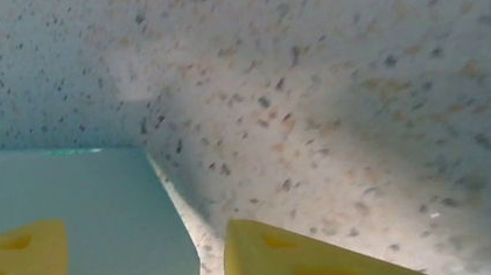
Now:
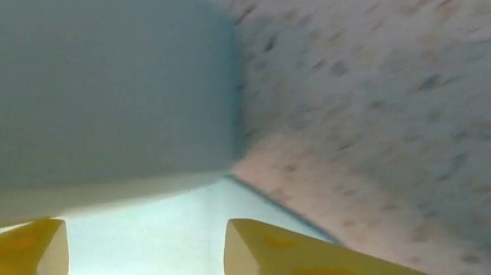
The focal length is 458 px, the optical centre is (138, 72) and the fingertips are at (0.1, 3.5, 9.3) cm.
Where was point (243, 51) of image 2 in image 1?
[160, 155]
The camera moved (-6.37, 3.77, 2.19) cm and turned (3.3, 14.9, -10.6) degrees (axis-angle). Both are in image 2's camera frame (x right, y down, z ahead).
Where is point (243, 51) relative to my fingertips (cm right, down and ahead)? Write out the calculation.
In image 1: (160, 155)
Lens distortion: small
Corrected for the turn = (160, 155) rotated by (-3.3, -14.9, 10.6) degrees = (21, 177)
Parallax in x = 21 - 243 = -222 px
Pixels from centre = 21 - 138 = -117 px
Depth = (focal length × move right - pixels from centre × move ahead) / parallax = (458 × (-6.37) - (-117) × 2.19) / (-222) = (-2917.46 - (-256.23)) / (-222) = -2661.23 / (-222) = 12.0 cm
Right of the camera = (x - centre x) × depth / focal length = (243 - 138) × 12.0 / 458 = 2.8 cm
Down from the camera = (y - centre y) × depth / focal length = (51 - 72) × 12.0 / 458 = -0.6 cm
From the fingertips = (right, down, depth) - fingertips = (2.8, -0.6, 12.0) - (0.1, 3.5, 9.3) = (2.7, -4.1, 2.7) cm
Would closing now pinch that exact spot? no
